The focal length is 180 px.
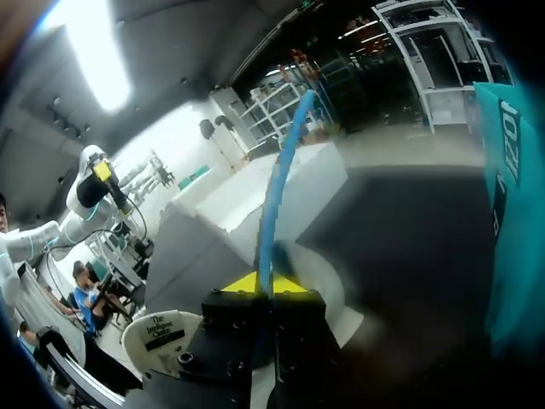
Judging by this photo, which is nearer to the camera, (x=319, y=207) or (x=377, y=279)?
(x=377, y=279)

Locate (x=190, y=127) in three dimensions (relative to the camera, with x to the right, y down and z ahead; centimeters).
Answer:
(-211.5, -200.2, 401.6)

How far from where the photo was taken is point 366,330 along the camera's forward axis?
0.432 feet

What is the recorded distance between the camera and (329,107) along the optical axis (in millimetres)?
2983

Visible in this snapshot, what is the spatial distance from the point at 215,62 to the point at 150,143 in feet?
8.442

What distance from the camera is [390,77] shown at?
2.494 m

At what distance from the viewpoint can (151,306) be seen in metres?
0.387

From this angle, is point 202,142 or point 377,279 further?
point 202,142

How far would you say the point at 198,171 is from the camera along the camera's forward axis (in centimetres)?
166.3

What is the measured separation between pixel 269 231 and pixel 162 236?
3.936ft

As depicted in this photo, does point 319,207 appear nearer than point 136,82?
Yes

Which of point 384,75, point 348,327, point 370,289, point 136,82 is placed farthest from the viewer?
point 384,75

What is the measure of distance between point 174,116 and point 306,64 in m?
3.399

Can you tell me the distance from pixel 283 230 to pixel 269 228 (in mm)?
217

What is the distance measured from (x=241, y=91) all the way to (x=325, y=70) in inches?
97.50

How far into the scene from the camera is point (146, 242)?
9.859 feet

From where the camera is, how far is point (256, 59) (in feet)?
11.115

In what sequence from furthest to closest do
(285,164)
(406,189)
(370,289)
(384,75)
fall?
1. (384,75)
2. (406,189)
3. (370,289)
4. (285,164)

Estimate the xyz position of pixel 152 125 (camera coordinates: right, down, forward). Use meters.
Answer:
(-3.027, -2.043, 3.513)

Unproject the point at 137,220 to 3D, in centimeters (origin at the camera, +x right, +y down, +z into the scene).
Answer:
(-293.8, 34.5, 313.7)

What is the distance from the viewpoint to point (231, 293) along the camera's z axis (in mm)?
72

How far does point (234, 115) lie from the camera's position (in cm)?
450.7

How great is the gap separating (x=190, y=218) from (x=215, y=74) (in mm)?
4643
